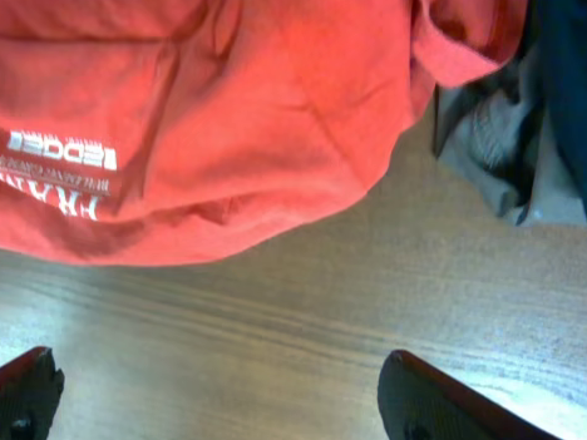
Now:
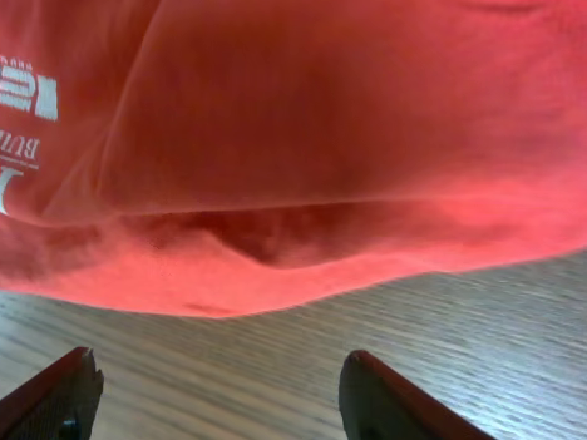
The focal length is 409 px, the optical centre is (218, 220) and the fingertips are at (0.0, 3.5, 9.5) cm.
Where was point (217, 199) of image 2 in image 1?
[199, 197]
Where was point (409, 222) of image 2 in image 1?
[281, 198]
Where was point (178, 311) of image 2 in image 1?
[186, 261]
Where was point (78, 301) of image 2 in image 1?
[133, 263]
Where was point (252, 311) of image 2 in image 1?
[225, 254]
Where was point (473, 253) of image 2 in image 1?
[312, 210]
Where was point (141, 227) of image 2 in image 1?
[163, 218]
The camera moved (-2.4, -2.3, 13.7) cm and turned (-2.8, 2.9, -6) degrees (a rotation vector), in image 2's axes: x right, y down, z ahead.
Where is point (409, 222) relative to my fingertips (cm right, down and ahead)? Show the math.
Same point in image 1: (281, 198)
Lens distortion: small
With the camera's turn undone = (281, 198) rotated by (2.8, -2.9, 6) degrees = (263, 184)
Shift in x = 263 − 409 = -146 px
Pixels from centre = 263 − 218 = 45 px
Depth = (focal length × move right − pixels from centre × move ahead) / shift = (409 × (-2.4) − 45 × 13.7) / (-146) = (-981.6 − 616.5) / (-146) = -1598.1 / (-146) = 10.9 cm
Right of the camera = (x − centre x) × depth / focal length = (409 − 218) × 10.9 / 409 = 5.1 cm
Down from the camera = (y − centre y) × depth / focal length = (222 − 220) × 10.9 / 409 = 0.1 cm
Offset = (right, down, depth) − fingertips = (5.1, 0.1, 10.9) − (0.0, 3.5, 9.5) = (5.1, -3.4, 1.4) cm
Is that point where the fingertips would close? no
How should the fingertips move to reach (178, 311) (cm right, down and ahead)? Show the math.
Same point in image 1: (186, 261)
Lens distortion: small
With the camera's turn undone = (186, 261) rotated by (2.8, -2.9, 6) degrees = (162, 236)
Shift in y = 236 − 311 = -75 px
Pixels from centre = 236 − 220 = 16 px
Depth = (focal length × move down − pixels from centre × move ahead) / shift = (409 × (-2.3) − 16 × 13.7) / (-75) = (-940.7 − 219.2) / (-75) = -1159.9 / (-75) = 15.5 cm
Right of the camera = (x − centre x) × depth / focal length = (178 − 218) × 15.5 / 409 = -1.5 cm
Down from the camera = (y − centre y) × depth / focal length = (311 − 220) × 15.5 / 409 = 3.4 cm
Offset = (right, down, depth) − fingertips = (-1.5, 3.4, 15.5) − (0.0, 3.5, 9.5) = (-1.5, -0.1, 6.0) cm
Is that point where the fingertips would close? no
